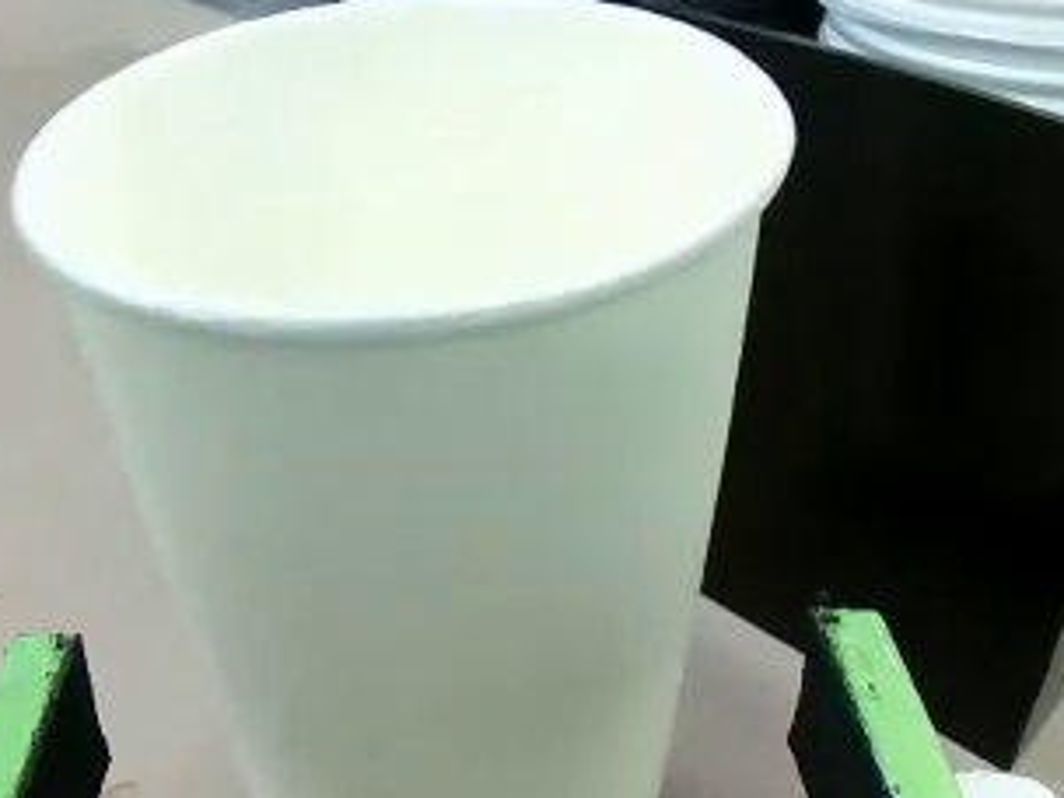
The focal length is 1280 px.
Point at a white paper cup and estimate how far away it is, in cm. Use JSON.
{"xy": [470, 330], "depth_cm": 11.0}
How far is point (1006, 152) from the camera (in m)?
0.19
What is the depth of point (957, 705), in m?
0.24
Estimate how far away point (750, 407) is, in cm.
26.1
